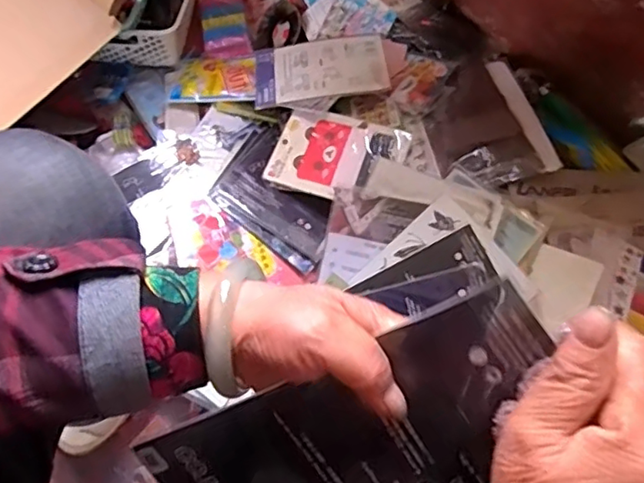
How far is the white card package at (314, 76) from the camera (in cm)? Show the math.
Edges: (255, 81), (386, 60)
Physical size ~ 19.6 cm
Apparent size = sqrt((386 - 255)**2 + (81 - 60)**2) = 133 px
Focal length ~ 590 px
Distance from the camera = focal length * physical size / apparent size = 590 * 19.6 / 133 = 86.9 cm
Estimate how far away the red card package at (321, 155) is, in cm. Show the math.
Edges: (278, 139), (361, 169)
Physical size ~ 12.2 cm
Apparent size = sqrt((361 - 278)**2 + (169 - 139)**2) = 88 px
Distance from the camera = focal length * physical size / apparent size = 590 * 12.2 / 88 = 81.8 cm
